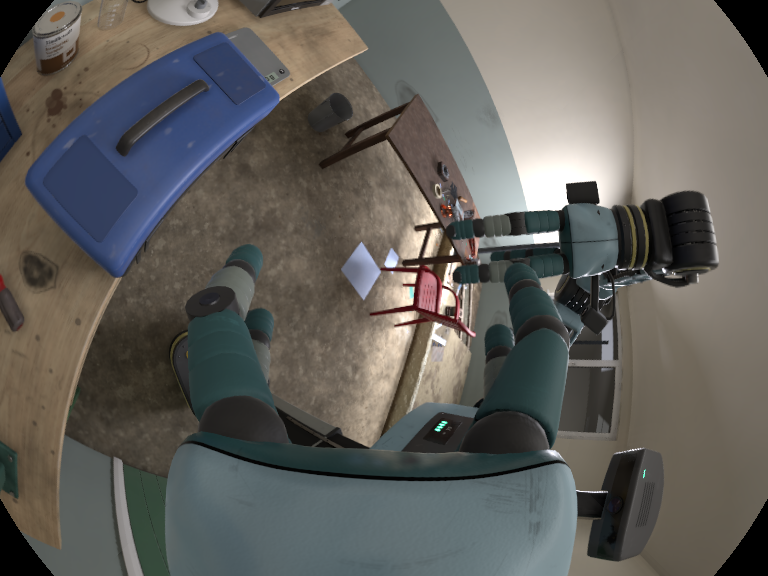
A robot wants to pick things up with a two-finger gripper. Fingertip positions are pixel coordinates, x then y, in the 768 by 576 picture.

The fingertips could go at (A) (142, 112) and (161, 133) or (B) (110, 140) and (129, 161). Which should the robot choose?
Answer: A

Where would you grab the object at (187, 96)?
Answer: [[155, 104], [172, 122]]

